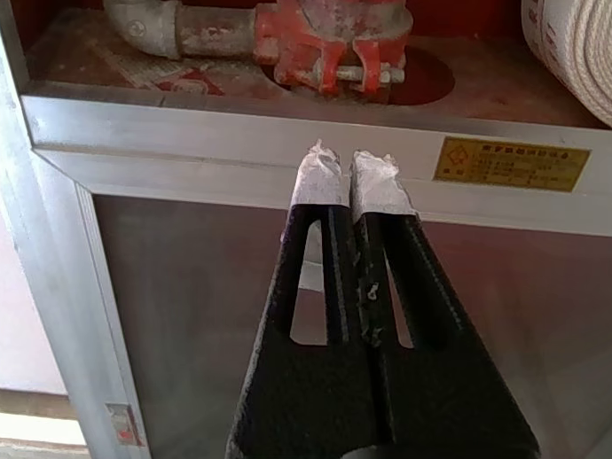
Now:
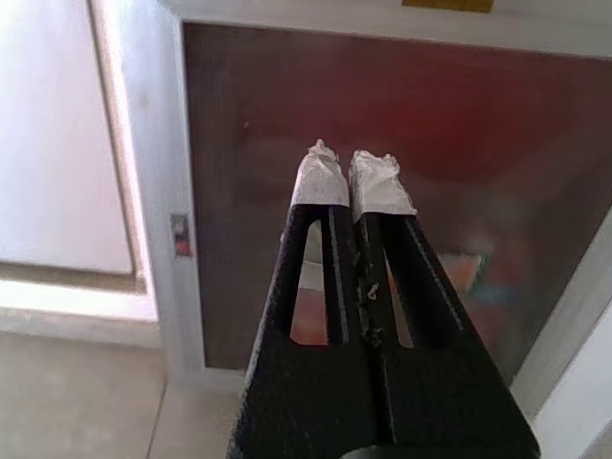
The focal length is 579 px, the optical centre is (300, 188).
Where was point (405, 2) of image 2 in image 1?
[440, 175]
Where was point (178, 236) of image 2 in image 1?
[121, 426]
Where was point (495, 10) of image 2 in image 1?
[580, 188]
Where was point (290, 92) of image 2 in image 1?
[263, 280]
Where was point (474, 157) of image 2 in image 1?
[528, 353]
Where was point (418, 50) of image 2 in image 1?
[455, 233]
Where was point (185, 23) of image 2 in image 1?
[99, 197]
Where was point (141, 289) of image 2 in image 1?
hidden
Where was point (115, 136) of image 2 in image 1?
hidden
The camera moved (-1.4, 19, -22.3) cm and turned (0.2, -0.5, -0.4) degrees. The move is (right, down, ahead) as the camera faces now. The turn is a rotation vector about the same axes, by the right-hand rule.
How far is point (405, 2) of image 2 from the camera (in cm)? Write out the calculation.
Same point in image 1: (440, 175)
Lens distortion: small
With the camera's turn undone = (440, 175) rotated by (-0.2, 0.5, 0.4) degrees = (445, 178)
Parallax in y = 178 - 2 = 176 px
Pixels from centre = 178 - 188 = -10 px
Depth = (focal length * move down - pixels from centre * move ahead) / parallax = (579 * 19 - (-10) * (-22.3)) / 176 = (11001 - 223) / 176 = 10778 / 176 = 61.2 cm
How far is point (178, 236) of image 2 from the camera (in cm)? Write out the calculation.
Same point in image 1: (121, 426)
Lens distortion: small
With the camera's turn undone = (121, 426) rotated by (-0.2, 0.5, 0.4) degrees = (125, 426)
Parallax in y = 426 - 236 = 190 px
Pixels from centre = 426 - 188 = 238 px
Depth = (focal length * move down - pixels from centre * move ahead) / parallax = (579 * 19 - 238 * (-22.3)) / 190 = (11001 - (-5307.4)) / 190 = 16308.4 / 190 = 85.8 cm
